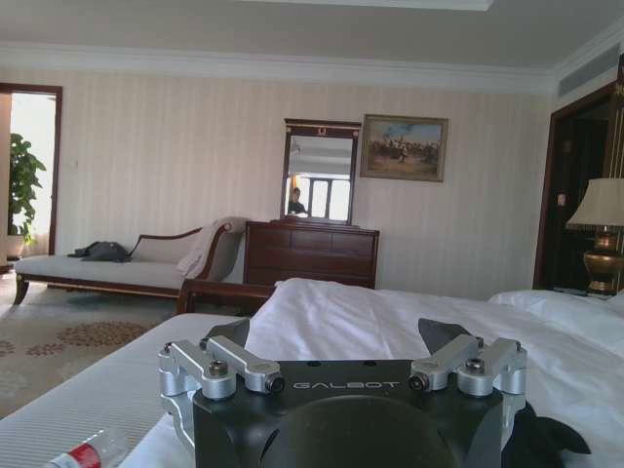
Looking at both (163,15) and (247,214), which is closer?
(163,15)

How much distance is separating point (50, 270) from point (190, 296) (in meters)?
2.12

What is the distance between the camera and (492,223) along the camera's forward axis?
374.1cm

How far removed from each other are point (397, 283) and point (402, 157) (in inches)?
48.78

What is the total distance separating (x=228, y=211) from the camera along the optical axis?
3.88 meters

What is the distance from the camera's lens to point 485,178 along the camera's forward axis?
12.231 feet

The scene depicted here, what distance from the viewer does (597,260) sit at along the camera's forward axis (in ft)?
7.91

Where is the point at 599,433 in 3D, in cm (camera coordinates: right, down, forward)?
(48.5, 33.0, 65.0)

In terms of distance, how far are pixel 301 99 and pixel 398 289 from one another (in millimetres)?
2105

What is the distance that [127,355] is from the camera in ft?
4.05

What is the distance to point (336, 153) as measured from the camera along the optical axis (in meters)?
3.75

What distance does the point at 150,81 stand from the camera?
3.87 m

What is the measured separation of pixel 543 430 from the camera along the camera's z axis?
502 millimetres

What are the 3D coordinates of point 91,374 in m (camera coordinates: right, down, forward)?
(-0.633, 0.385, 1.082)

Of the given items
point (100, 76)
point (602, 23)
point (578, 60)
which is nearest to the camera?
point (602, 23)

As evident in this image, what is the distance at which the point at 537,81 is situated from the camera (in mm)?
3658

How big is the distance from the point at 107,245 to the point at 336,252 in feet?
7.13

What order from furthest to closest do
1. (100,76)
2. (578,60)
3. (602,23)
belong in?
(100,76)
(578,60)
(602,23)

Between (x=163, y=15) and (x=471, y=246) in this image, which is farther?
(x=471, y=246)

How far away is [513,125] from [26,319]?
178.45 inches

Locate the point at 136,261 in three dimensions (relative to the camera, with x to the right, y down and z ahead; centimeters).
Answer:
(-177.2, 22.1, 380.8)

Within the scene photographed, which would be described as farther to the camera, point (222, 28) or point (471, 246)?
point (471, 246)

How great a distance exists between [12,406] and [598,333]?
2.32 metres
